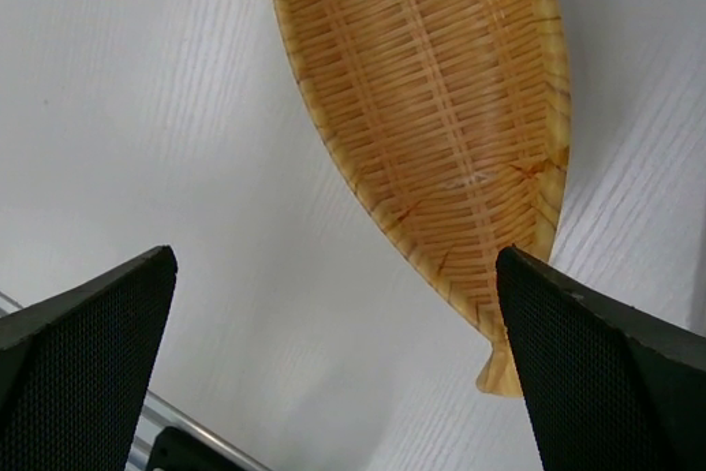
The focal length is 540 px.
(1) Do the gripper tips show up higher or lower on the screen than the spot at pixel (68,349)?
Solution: higher
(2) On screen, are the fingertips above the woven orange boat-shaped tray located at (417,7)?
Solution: no
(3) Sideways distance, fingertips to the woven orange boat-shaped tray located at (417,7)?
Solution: right by 3.5 centimeters
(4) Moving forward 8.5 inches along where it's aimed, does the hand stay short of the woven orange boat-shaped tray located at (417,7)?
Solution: no
